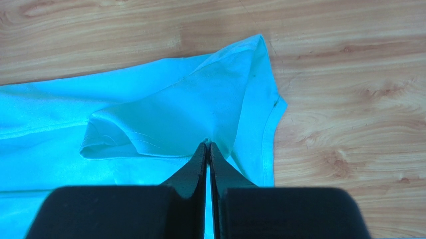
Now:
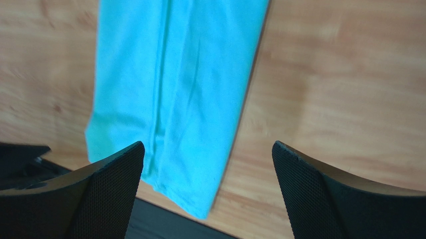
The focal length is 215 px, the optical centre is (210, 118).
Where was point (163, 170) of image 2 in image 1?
hidden
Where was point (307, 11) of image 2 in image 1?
[151, 31]
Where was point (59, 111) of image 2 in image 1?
out of view
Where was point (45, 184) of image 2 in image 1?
on the gripper
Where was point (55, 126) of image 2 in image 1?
out of view
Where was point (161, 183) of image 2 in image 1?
hidden
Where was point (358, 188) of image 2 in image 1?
on the gripper
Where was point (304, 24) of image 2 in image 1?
[153, 42]
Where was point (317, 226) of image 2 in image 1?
on the gripper
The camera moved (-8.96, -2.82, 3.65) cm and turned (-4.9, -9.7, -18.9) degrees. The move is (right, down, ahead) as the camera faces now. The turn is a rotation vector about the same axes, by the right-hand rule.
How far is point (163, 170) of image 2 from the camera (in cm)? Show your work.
Match in image 1: hidden, so can't triangulate
Depth: about 32.1 cm
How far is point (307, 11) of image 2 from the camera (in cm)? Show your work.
Match in image 1: (151, 31)
Lens distortion: small
With the camera's turn undone = (151, 31) rotated by (4.9, 9.7, 18.9) degrees = (221, 2)
Shift in x = 221 - 307 = -86 px
Pixels from centre = 221 - 210 = 11 px
Depth = (focal length * move right - pixels from centre * move ahead) / shift = (215 * (-8.96) - 11 * 3.65) / (-86) = (-1926.4 - 40.15) / (-86) = -1966.55 / (-86) = 22.9 cm
